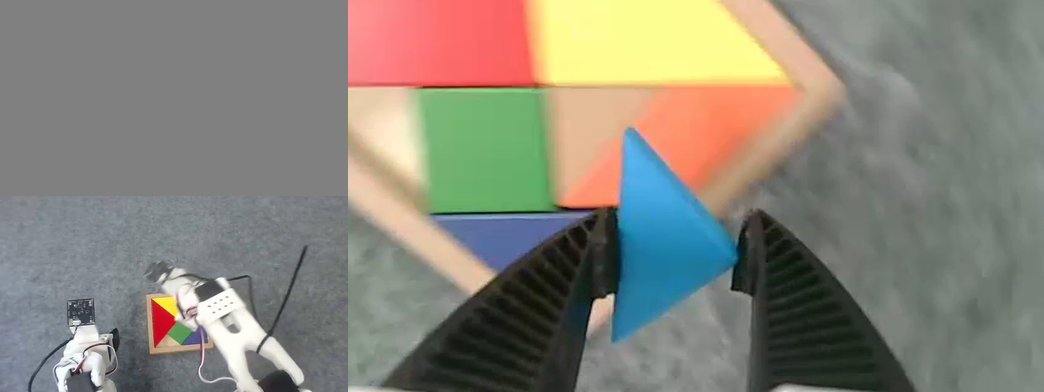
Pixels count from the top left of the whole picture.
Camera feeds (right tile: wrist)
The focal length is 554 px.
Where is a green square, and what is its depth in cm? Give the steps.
Pixel: (486, 148)
Edge pixels: (479, 88), (491, 211)
Size in pixels = √((491 - 479)² + (211 - 88)²) = 124 px
Real size ≈ 3.6 cm
Depth = focal length × real size / size in pixels = 554 × 3.6 / 124 = 16.1 cm
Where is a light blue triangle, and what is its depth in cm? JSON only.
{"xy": [668, 243], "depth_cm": 12.3}
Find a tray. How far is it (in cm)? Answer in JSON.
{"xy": [816, 97], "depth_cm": 16.5}
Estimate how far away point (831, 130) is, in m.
0.17
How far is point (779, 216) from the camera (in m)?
0.18
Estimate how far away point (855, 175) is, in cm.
17.7
